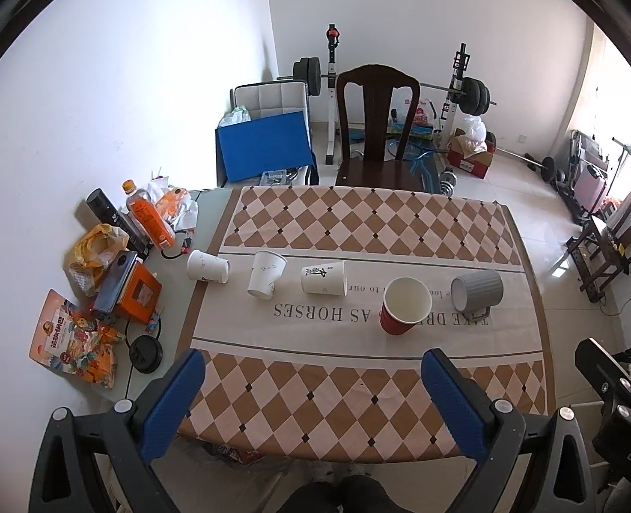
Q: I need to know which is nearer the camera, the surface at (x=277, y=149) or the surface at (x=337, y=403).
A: the surface at (x=337, y=403)
